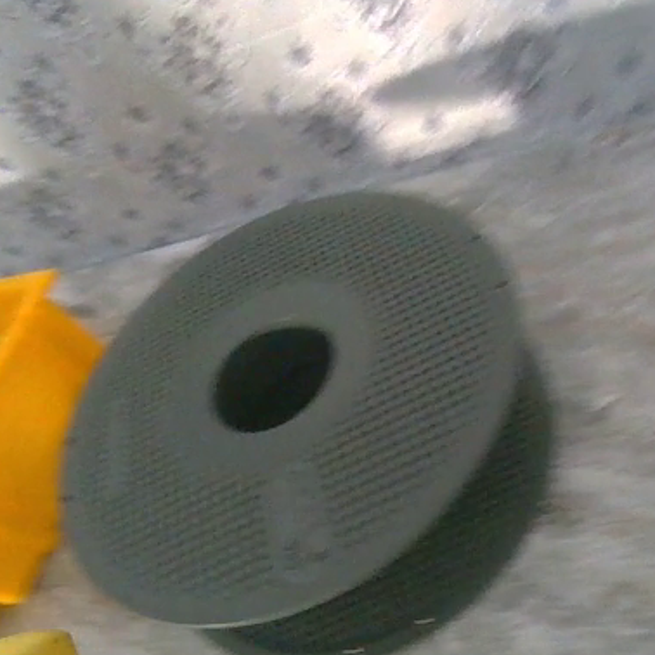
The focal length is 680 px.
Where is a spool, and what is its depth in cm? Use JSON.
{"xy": [309, 447], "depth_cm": 23.7}
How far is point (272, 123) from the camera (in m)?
0.424
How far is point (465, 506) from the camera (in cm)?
27.5
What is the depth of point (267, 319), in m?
0.286
